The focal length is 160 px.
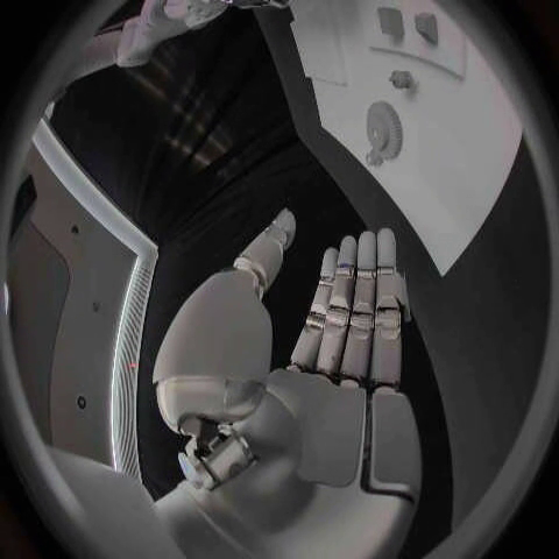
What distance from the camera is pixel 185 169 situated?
1011 millimetres

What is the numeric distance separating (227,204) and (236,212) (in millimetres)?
147

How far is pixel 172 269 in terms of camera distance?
1159 mm

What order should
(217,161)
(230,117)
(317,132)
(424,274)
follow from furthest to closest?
(217,161) > (230,117) > (317,132) > (424,274)

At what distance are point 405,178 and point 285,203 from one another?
2.657 ft

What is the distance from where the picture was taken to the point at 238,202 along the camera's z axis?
3.506ft

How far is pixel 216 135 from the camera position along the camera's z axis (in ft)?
2.936

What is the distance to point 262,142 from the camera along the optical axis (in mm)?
994

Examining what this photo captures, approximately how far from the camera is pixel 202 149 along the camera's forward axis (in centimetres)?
94.0

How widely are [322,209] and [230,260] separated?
0.578 meters

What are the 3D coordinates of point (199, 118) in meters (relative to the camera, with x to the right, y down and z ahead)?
(-0.541, -0.853, 0.749)

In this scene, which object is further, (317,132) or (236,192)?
(236,192)

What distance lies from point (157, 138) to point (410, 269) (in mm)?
1450

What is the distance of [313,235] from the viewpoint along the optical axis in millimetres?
782

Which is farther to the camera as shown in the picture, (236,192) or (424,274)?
(236,192)

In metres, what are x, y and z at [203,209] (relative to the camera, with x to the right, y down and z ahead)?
(-0.685, -0.498, 1.230)

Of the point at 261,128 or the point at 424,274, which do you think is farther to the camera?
the point at 261,128

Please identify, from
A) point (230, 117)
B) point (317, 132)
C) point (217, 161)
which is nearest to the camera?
point (317, 132)

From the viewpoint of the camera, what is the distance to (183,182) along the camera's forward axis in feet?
3.530

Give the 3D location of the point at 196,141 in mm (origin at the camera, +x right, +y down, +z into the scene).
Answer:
(-621, -806, 882)

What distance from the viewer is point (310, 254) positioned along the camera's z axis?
74.7 centimetres

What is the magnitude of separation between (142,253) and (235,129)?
1.287 m

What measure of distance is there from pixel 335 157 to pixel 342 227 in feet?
1.278
